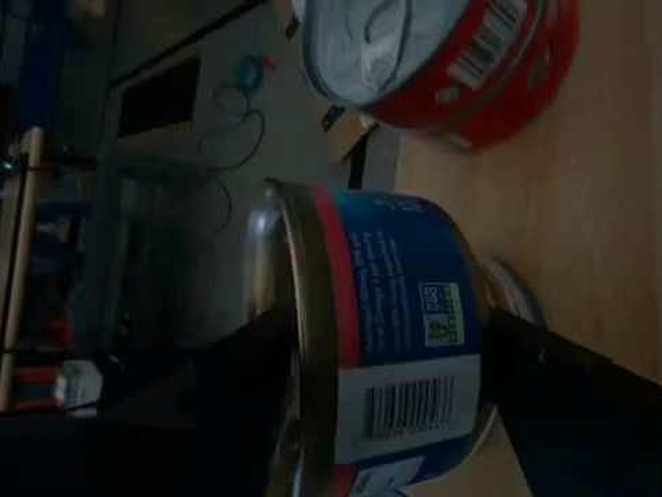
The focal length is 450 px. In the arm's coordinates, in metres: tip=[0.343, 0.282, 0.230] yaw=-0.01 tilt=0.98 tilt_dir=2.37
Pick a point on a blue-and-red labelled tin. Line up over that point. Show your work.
Blue-and-red labelled tin: pixel (392, 296)
Going straight down, the gripper lands at: (542, 342)
Error right in the image ≈ 0.017 m (measured parallel to the ground, though from here the point appears left of the landing spot)
Error up in the image ≈ 0.004 m
Image right, in the arm's axes = (cos(yaw), sin(yaw)) = (cos(-0.01), sin(-0.01)) = (1.000, -0.010)
Image up, in the arm's axes = (-sin(yaw), cos(yaw)) = (0.010, 1.000)
Move = error right × image right + error up × image up = 0.017 × (1.000, -0.010) + 0.004 × (0.010, 1.000) = (0.017, 0.004) m
Target = tip + move = (0.343, 0.282) + (0.017, 0.004) = (0.360, 0.286) m
Length of the move = √(0.017² + 0.004²) = 0.017 m
Already lined up (within 0.02 m)? 0.017 < 0.02, so yes
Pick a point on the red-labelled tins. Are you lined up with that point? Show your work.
Red-labelled tins: pixel (440, 62)
Going straight down, the gripper lands at: (542, 342)
Error right in the image ≈ 0.007 m (measured parallel to the ground, though from here the point appears left of the landing spot)
Error up in the image ≈ 0.081 m
Image right, in the arm's axes = (cos(yaw), sin(yaw)) = (cos(-0.01), sin(-0.01)) = (1.000, -0.010)
Image up, in the arm's axes = (-sin(yaw), cos(yaw)) = (0.010, 1.000)
Move = error right × image right + error up × image up = 0.007 × (1.000, -0.010) + 0.081 × (0.010, 1.000) = (0.008, 0.081) m
Target = tip + move = (0.343, 0.282) + (0.008, 0.081) = (0.351, 0.363) m
Length of the move = √(0.008² + 0.081²) = 0.081 m
Lined up (within 0.02 m)? 0.081 ≥ 0.02, so no
